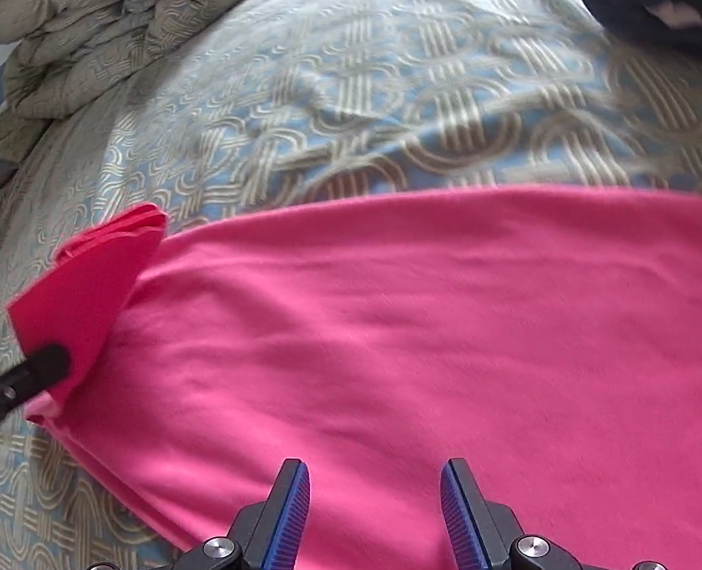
Does the spot at (505, 173) lie farther from the camera than the spot at (285, 417)?
yep

what is distance of the spot at (279, 368) to the camera
In metres, please. Leave out the unit.
0.164

How far back from the lens is the spot at (173, 499), in metres? Leave out the unit.
0.149

Report the depth value at the spot at (167, 438). In metres, please. Leave out the unit.
0.166

i need the depth for the spot at (242, 376)
In metres, please. Leave out the unit.
0.169

How far back from the lens is the spot at (664, 161), in metres? Leave out the unit.
0.149

